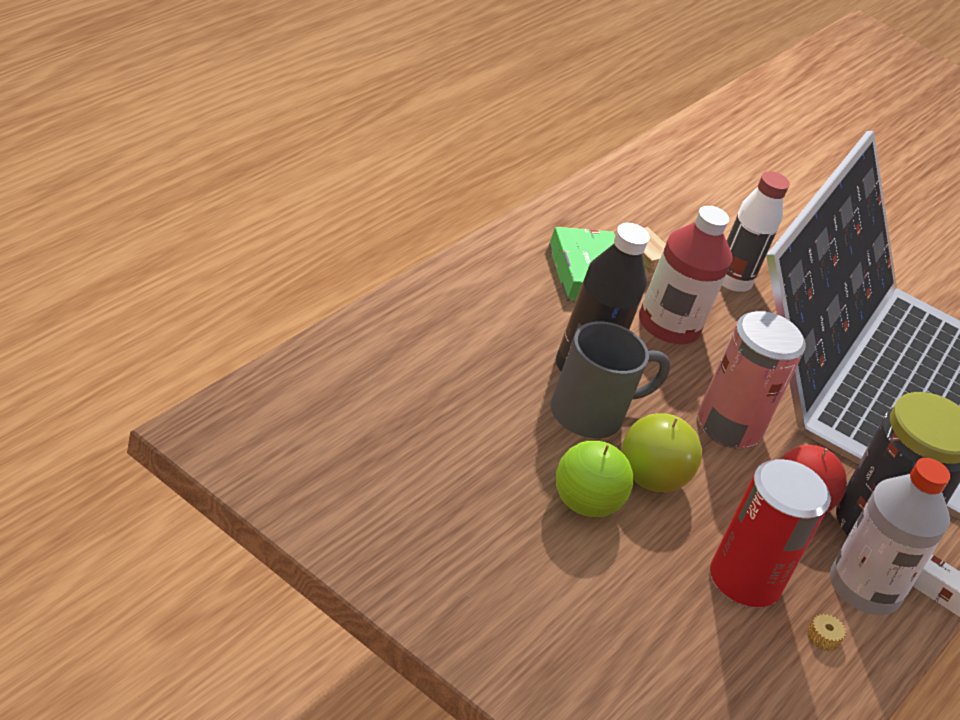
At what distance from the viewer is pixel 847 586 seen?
58.84 inches

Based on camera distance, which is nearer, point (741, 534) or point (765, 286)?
point (741, 534)

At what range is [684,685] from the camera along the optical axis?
4.537 feet

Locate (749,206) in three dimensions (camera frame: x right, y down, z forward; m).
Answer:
(0.277, -0.158, 1.761)

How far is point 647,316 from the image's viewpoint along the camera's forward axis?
5.644 ft

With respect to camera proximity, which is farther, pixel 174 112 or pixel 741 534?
pixel 174 112

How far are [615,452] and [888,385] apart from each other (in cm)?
39.2

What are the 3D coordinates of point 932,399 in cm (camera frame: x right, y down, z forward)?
(40.2, 3.5, 151.9)

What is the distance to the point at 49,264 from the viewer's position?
99.76 inches

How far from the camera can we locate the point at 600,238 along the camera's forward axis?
70.08 inches

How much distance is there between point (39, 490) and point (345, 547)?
0.916 meters

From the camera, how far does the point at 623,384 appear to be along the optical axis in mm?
1542

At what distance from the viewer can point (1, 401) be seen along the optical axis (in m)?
2.301

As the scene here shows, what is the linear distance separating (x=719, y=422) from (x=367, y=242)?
4.111 feet

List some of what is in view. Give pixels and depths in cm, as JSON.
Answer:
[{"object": "laptop", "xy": [856, 315], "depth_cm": 176.5}]

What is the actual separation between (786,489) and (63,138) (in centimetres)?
171.7

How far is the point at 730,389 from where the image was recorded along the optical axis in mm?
1580

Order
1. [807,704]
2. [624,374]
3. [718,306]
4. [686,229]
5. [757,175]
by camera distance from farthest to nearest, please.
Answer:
[757,175]
[718,306]
[686,229]
[624,374]
[807,704]
